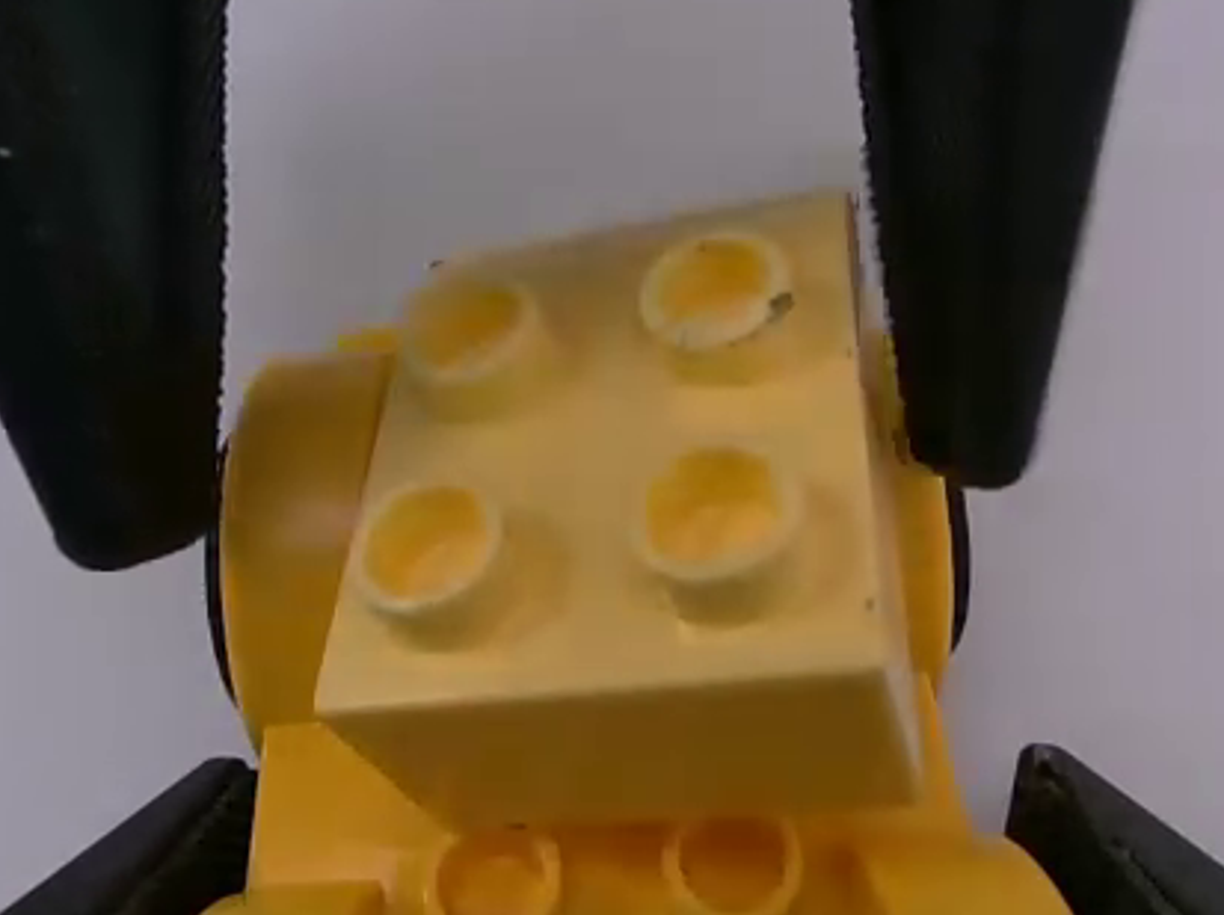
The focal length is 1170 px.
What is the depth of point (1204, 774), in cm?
10.5
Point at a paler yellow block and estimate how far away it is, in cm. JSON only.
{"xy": [617, 605], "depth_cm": 6.7}
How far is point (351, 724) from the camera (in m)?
0.070
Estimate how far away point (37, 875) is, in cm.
10.2
